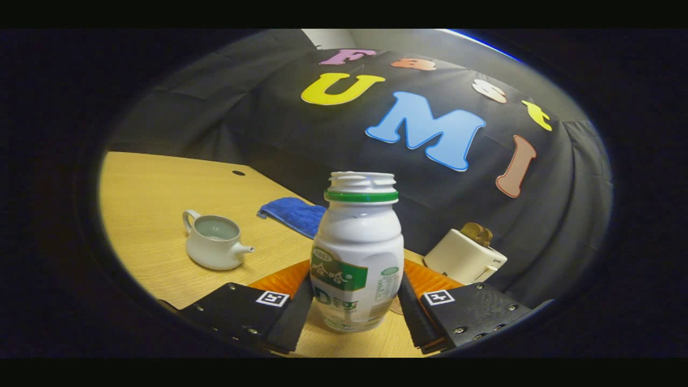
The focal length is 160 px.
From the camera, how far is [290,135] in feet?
1.84

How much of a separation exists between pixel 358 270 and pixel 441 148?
535 millimetres

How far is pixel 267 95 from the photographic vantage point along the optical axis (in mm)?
443

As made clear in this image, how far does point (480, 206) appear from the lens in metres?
0.42

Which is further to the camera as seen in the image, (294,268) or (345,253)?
(294,268)

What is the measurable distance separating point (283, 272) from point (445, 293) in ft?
0.38

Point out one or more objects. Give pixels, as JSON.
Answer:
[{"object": "white water bottle", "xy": [357, 252]}, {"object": "wooden table", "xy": [150, 188]}, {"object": "white toaster-like box", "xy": [465, 255]}, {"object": "blue cloth", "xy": [293, 214]}, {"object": "white teapot", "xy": [215, 239]}]

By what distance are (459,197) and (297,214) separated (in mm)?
506

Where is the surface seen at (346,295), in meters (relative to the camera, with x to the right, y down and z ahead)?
(0.002, 0.061, 0.084)

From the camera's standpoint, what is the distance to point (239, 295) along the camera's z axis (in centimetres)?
6.0

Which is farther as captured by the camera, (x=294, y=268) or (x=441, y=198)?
(x=441, y=198)

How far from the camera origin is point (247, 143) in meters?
0.53

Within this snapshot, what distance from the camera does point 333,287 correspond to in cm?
8.7

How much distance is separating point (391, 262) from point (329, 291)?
0.04 meters

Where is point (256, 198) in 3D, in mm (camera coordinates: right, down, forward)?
(-250, -25, 412)

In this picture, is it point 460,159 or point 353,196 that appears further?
point 460,159

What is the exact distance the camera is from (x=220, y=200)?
0.31 metres

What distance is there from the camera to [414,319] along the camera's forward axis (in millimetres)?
61
